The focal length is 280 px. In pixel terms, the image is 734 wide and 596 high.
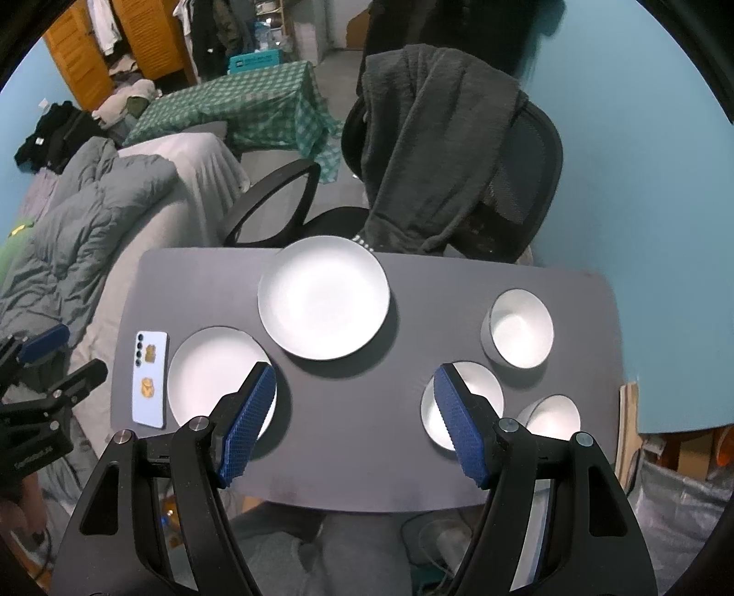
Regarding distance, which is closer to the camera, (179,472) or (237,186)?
(179,472)

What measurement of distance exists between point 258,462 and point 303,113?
4.527ft

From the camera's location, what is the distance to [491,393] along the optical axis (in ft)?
0.989

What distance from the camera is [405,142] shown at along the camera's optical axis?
45.6cm

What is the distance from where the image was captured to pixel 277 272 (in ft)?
1.199

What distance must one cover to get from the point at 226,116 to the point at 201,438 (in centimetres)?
154.2

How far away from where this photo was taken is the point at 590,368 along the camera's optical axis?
0.346 metres

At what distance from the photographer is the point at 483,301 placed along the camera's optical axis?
1.264 ft

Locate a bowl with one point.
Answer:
(477,390)

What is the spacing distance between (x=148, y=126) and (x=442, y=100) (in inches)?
63.03

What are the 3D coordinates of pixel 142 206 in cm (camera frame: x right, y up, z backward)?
(-66.7, 28.4, -66.8)

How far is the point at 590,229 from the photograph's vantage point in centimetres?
45.9

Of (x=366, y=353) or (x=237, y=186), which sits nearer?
(x=366, y=353)

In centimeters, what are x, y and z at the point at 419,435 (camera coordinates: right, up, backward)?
(8.1, -17.6, -32.6)

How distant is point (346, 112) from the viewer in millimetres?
1494

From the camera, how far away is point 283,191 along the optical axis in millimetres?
1266

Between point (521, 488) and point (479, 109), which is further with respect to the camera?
point (479, 109)

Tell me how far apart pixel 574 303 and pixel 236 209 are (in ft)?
2.153
